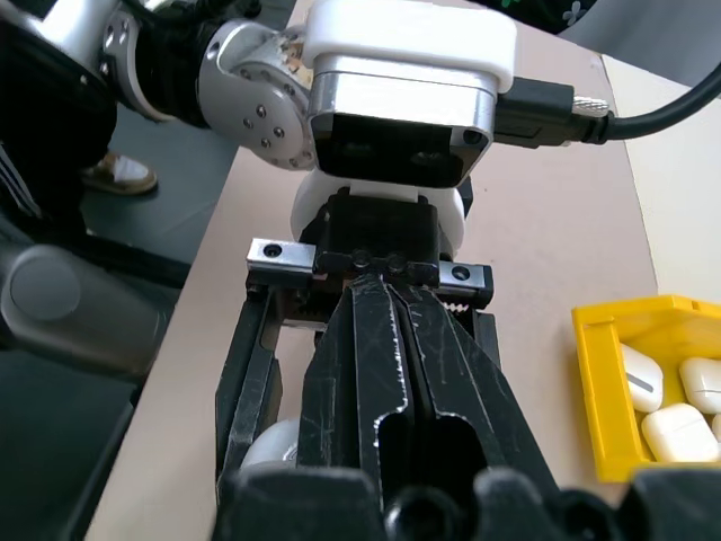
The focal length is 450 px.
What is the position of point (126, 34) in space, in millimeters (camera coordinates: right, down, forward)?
(-110, -114, 214)

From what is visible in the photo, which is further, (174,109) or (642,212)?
(642,212)

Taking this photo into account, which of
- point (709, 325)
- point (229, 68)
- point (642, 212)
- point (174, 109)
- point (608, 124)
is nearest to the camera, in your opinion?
point (608, 124)

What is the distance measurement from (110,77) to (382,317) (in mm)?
231

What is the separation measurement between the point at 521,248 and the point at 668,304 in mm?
113

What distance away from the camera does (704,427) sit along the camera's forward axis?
0.994 ft

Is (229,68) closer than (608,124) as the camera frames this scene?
No

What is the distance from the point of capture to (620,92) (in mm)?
535

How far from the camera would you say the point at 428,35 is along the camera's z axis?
91 mm

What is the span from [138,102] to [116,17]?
4.0 cm

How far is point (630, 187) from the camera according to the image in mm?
449

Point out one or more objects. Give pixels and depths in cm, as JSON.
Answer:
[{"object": "bin", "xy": [597, 384], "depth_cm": 29.0}]

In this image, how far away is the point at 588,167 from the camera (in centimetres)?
44.6

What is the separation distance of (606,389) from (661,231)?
0.741 feet

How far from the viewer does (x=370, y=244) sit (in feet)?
0.414

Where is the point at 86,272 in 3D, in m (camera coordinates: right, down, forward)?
(-0.246, 0.003, 0.406)

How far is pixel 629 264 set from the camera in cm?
39.2

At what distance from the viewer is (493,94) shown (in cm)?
9.5
